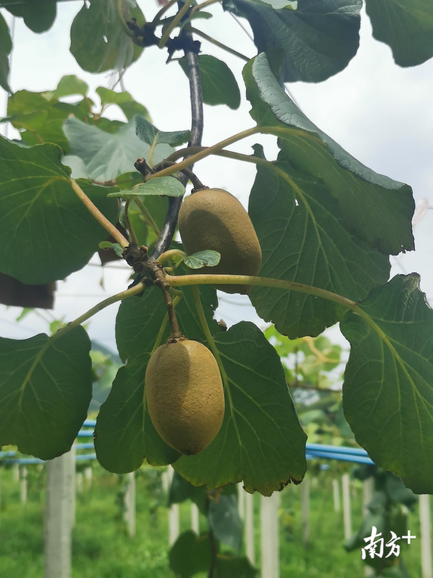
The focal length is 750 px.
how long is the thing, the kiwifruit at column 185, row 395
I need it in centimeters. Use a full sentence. The true length of the kiwifruit at column 185, row 395, not its pixel size, is 6.1 centimeters.
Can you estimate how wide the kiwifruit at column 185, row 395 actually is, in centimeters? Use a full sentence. Edge to edge, the kiwifruit at column 185, row 395 spans 4.2 centimeters.
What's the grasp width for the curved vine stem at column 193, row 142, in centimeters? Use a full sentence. The real-world width of the curved vine stem at column 193, row 142 is close to 0.8 centimeters.
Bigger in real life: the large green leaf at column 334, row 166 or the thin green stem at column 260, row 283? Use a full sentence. Of the large green leaf at column 334, row 166 and the thin green stem at column 260, row 283, the bigger one in real life is the large green leaf.
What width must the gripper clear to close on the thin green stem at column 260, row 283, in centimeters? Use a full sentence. To grasp the thin green stem at column 260, row 283, the gripper must open about 0.4 centimeters.
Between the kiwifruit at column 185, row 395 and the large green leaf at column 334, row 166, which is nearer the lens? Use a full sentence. Comparing the large green leaf at column 334, row 166 with the kiwifruit at column 185, row 395, the nearer to the camera is the kiwifruit.
